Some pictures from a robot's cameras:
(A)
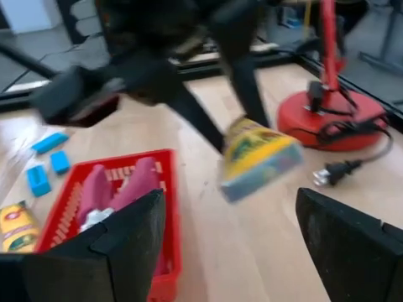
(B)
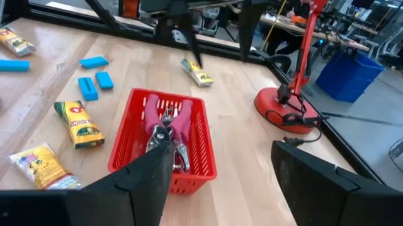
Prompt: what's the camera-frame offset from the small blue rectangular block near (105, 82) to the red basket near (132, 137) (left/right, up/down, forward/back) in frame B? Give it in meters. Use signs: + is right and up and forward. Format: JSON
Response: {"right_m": 0.082, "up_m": -0.092, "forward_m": -0.092}

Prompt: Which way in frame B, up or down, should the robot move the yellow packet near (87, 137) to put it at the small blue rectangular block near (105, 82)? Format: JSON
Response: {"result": "up"}

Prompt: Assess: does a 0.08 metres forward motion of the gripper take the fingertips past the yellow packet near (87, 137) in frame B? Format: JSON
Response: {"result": false}

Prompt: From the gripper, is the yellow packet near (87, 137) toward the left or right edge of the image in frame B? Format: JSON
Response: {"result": "left"}

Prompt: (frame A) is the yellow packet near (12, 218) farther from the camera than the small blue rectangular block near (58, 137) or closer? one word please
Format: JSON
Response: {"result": "closer"}

